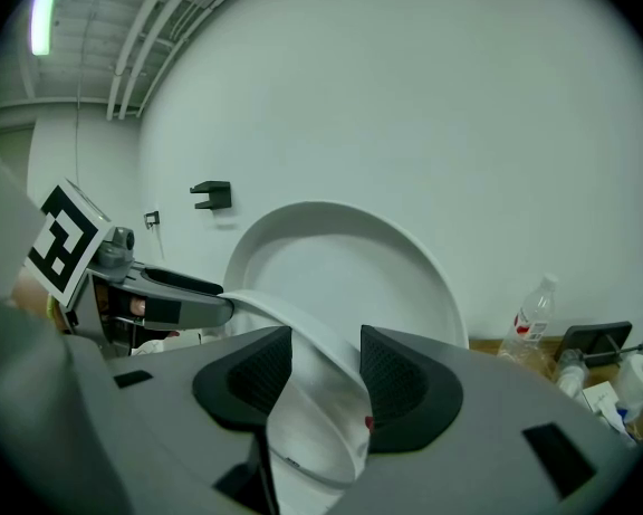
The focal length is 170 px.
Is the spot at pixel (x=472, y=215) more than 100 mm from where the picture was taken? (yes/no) yes
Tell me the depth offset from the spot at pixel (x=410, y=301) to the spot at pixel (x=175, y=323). around -48 mm
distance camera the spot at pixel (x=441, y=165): around 276 mm
